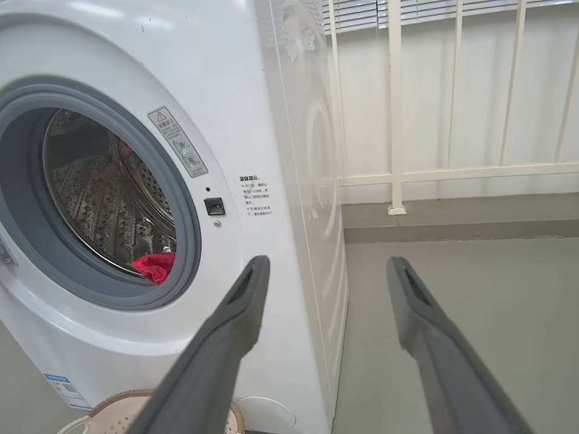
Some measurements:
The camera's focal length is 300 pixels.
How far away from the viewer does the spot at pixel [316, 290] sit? 43.8 cm
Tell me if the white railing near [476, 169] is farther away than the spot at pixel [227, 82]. Yes
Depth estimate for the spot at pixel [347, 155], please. 132.7 cm
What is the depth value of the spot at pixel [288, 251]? 35.4 cm
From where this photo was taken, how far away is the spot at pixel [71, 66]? 35.3 cm
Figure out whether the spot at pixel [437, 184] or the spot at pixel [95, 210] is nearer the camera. The spot at pixel [95, 210]
